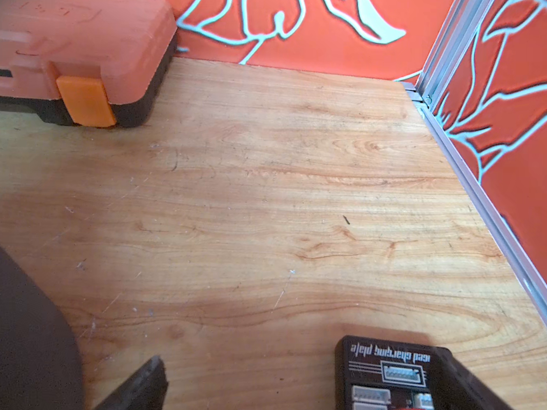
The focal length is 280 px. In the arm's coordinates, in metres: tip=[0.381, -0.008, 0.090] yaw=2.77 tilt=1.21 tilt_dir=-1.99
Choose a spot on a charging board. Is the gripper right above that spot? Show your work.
Charging board: pixel (388, 397)
Spot straight below the gripper: (278, 408)
Offset right in the image ≈ 0.056 m
Offset up in the image ≈ 0.003 m
Image right, in the arm's axes = (cos(yaw), sin(yaw)) = (cos(2.77), sin(2.77)) = (-0.932, 0.363)
Image up, in the arm's axes = (-sin(yaw), cos(yaw)) = (-0.363, -0.932)
Move = offset right · image right + offset up · image up = 0.056 · (-0.932, 0.363) + 0.003 · (-0.363, -0.932) = (-0.053, 0.018) m
Goal = tip + move = (0.381, -0.008) + (-0.053, 0.018) = (0.328, 0.010) m
Distance to move = √((-0.053)² + 0.018²) = 0.056 m
Lined up (within 0.02 m)? 0.056 ≥ 0.02, so no
